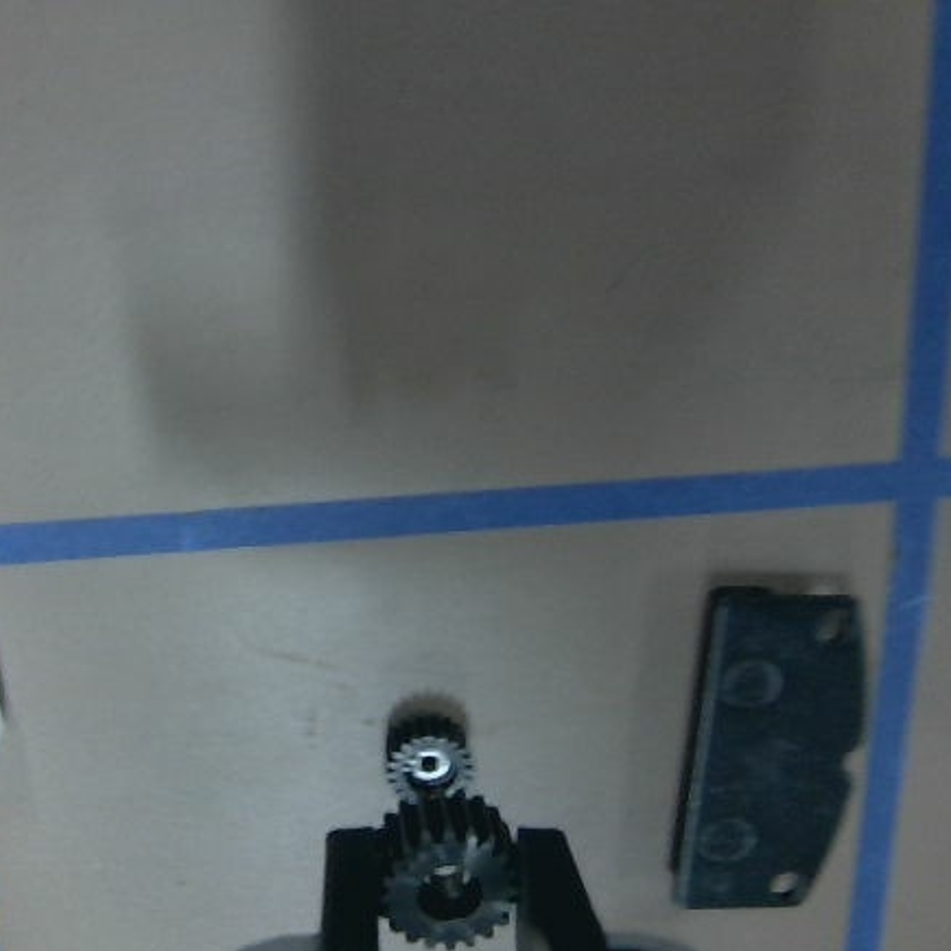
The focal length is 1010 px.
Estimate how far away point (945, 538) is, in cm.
24.2
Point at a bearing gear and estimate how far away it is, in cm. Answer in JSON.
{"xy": [451, 884], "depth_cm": 15.3}
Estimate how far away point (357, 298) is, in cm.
21.7
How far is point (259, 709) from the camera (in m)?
0.251
